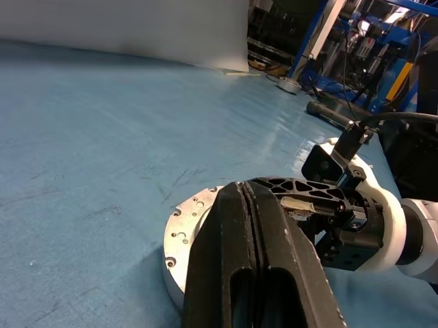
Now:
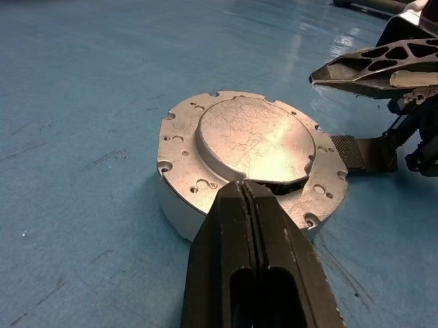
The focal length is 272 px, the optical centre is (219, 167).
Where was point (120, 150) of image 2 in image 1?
[116, 207]
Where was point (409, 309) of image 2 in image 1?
out of view
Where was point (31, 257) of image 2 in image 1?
[35, 283]
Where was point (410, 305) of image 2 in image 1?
out of view
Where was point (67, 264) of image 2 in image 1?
[63, 292]
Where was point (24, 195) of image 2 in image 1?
[35, 231]
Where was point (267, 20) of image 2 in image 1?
[251, 116]
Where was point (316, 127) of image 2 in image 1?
hidden
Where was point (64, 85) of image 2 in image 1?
[78, 143]
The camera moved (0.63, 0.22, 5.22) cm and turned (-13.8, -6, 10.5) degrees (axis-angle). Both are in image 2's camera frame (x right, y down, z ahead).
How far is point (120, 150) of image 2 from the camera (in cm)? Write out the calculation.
Same point in image 1: (116, 207)
Lens distortion: small
Without the rotation = (116, 207) rotated by (13.8, 6, -10.5) degrees = (151, 156)
Parallax in x = 151 - 120 = 31 px
Pixels from centre = 151 - 219 = -68 px
Depth = (focal length · move right - pixels from centre · move ahead) / parallax = (272 · 0.63 - (-68) · 5.22) / 31 = (171.36 - (-354.96)) / 31 = 526.32 / 31 = 17.0 cm
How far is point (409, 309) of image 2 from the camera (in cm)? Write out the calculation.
Same point in image 1: out of view, so can't triangulate
Depth by eye ≈ 12.0 cm
